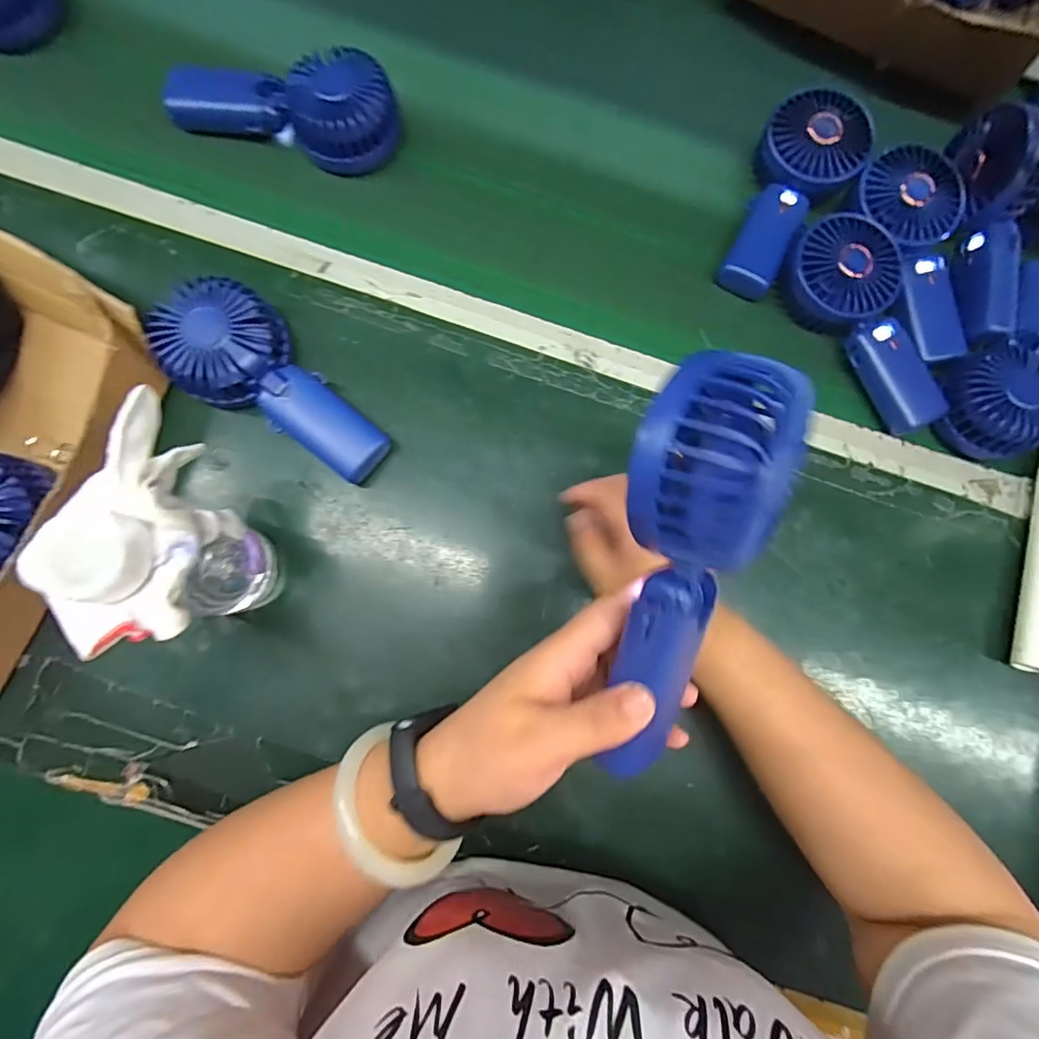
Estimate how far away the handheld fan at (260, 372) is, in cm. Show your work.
Edges: (170, 293), (362, 485)
True span ≈ 19.9 cm
Apparent span = √((362 − 170)² + (485 − 293)²) = 272 px
Focal length ≈ 500 px
Distance = focal length × true span / apparent span = 500 × 19.9 / 272 = 36.6 cm
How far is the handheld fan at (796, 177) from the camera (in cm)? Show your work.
Edges: (852, 97), (714, 282)
True span ≈ 19.6 cm
Apparent span = √((852 − 714)² + (282 − 97)²) = 231 px
Distance = focal length × true span / apparent span = 500 × 19.6 / 231 = 42.4 cm
